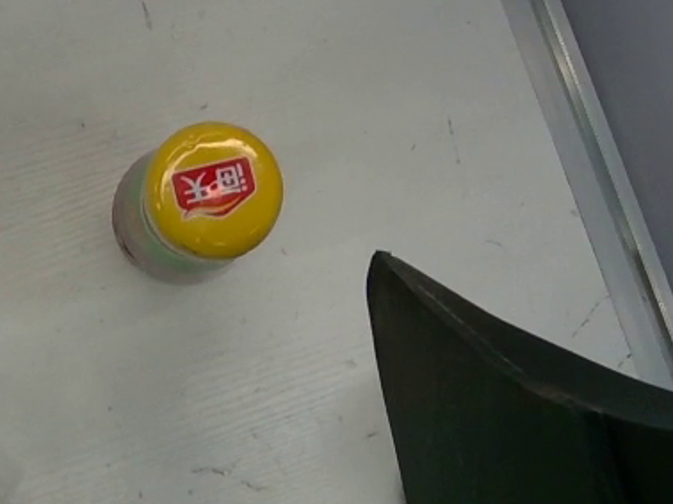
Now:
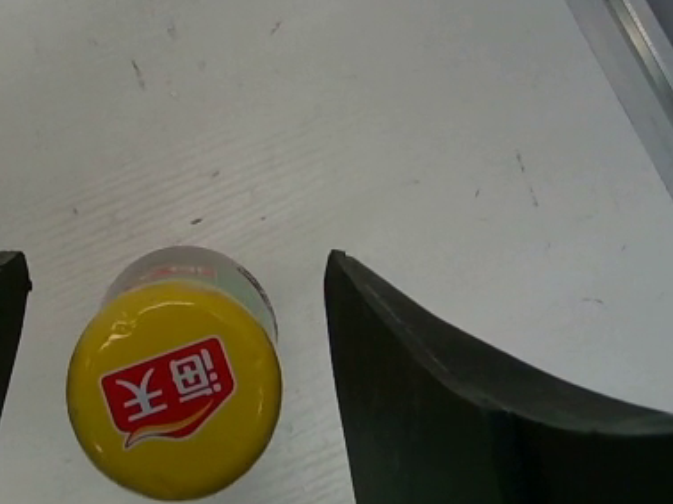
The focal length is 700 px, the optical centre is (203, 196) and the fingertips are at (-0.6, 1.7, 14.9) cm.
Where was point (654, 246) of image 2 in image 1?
[545, 206]
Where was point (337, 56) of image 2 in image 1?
[314, 22]
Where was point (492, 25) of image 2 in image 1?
[441, 14]
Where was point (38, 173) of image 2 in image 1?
[54, 89]
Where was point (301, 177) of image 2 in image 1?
[275, 117]
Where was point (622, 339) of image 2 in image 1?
[512, 275]
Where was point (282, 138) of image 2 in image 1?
[262, 83]
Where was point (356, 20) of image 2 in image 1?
out of view
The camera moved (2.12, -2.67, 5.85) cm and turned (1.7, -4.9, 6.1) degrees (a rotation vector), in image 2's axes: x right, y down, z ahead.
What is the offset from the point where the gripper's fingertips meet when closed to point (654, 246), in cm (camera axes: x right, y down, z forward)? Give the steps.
In image 1: (545, 206)
Lens distortion: small
With the camera's turn undone = (545, 206) rotated by (-1.7, 4.9, -6.1) degrees = (623, 186)
Parallax in y = 186 − 246 = -60 px
Pixels from centre = 186 − 196 = -10 px
Depth = (focal length × move down − pixels from centre × move ahead) ÷ parallax = (700 × (-2.67) − (-10) × 5.85) ÷ (-60) = (-1869 − (-58.5)) ÷ (-60) = -1810.5 ÷ (-60) = 30.2 cm
Right of the camera ≈ 19.7 cm
Down from the camera ≈ 2.2 cm
From the fingertips = (right, down, depth) − fingertips = (19.7, 2.2, 30.2) − (-0.6, 1.7, 14.9) = (20.3, 0.5, 15.3) cm
Between the fingers? no
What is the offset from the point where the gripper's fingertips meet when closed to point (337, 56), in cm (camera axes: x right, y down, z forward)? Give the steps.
In image 1: (314, 22)
Lens distortion: small
With the camera's turn undone = (314, 22) rotated by (-1.7, 4.9, -6.1) degrees = (357, 27)
Parallax in y = 27 − 56 = -29 px
Pixels from centre = 27 − 196 = -169 px
Depth = (focal length × move down − pixels from centre × move ahead) ÷ parallax = (700 × (-2.67) − (-169) × 5.85) ÷ (-29) = (-1869 − (-988.65)) ÷ (-29) = -880.35 ÷ (-29) = 30.4 cm
Right of the camera = (x − centre x) × depth ÷ focal length = (337 − 203) × 30.4 ÷ 700 = 5.8 cm
Down from the camera = (y − centre y) × depth ÷ focal length = (56 − 196) × 30.4 ÷ 700 = -6.1 cm
From the fingertips = (right, down, depth) − fingertips = (5.8, -6.1, 30.4) − (-0.6, 1.7, 14.9) = (6.4, -7.8, 15.5) cm
Between the fingers? no
